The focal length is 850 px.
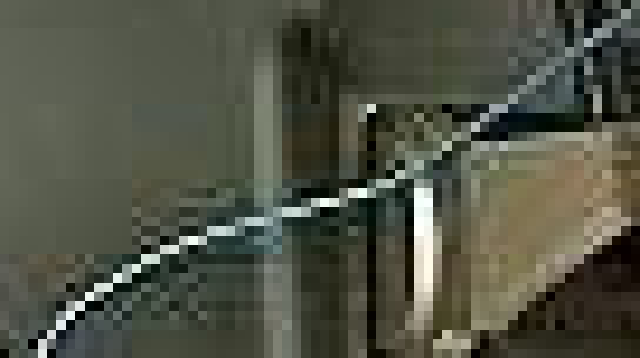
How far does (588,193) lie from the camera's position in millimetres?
293

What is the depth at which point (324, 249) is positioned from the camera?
1.300 feet

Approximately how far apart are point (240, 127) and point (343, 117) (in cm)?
5.6

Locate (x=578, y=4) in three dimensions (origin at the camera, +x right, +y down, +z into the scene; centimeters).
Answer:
(16.5, -11.2, 53.8)

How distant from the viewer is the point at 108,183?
399mm

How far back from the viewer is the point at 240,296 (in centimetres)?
39.8

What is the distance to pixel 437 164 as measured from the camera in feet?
1.17

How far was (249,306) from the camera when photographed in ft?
1.31

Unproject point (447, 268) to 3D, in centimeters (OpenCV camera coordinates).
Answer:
(5.1, 3.5, 34.9)

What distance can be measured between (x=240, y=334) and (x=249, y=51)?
5.44 inches

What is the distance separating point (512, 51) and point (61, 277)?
0.30 m

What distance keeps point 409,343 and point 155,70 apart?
0.18m

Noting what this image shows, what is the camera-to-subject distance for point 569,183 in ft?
0.98

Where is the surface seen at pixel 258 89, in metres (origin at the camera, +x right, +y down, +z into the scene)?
(-0.030, -0.045, 0.423)

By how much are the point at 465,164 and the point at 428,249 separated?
0.04 metres

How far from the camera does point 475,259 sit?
0.34m

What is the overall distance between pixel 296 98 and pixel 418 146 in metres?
0.08

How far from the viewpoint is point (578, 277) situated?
0.33m
